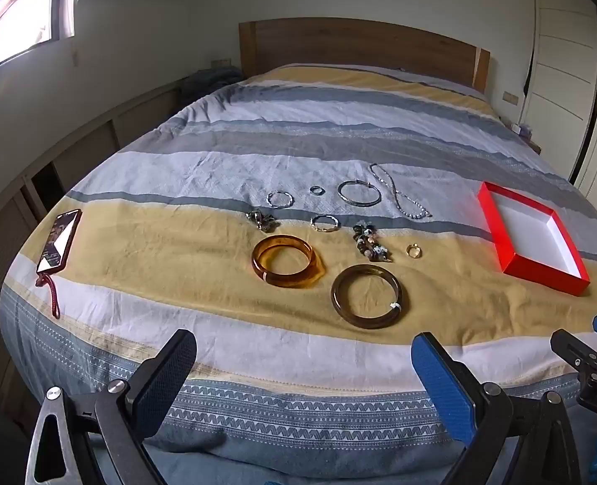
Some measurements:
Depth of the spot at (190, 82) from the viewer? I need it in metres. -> around 1.500 metres
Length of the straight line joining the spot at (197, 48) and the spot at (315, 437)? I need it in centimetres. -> around 234.3 centimetres
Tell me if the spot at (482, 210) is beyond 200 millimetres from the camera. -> yes
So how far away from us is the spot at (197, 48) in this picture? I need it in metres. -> around 1.515 metres
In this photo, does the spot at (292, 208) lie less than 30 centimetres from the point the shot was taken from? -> no
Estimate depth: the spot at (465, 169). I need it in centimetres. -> around 49.3 centimetres
